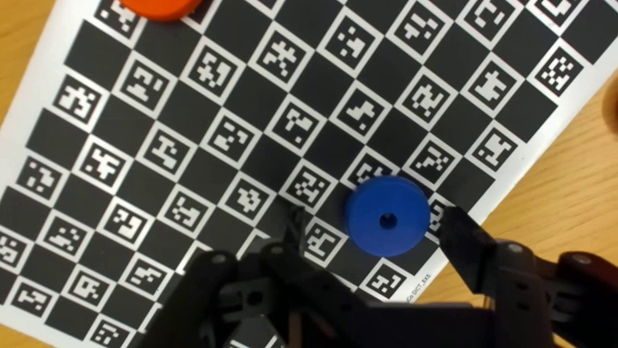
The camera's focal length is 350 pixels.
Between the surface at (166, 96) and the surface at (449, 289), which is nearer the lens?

The surface at (166, 96).

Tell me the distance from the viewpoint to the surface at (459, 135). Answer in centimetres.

15.5 centimetres.

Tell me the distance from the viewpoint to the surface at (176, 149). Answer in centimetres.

15.2 centimetres.

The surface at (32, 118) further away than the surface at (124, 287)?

Nope.

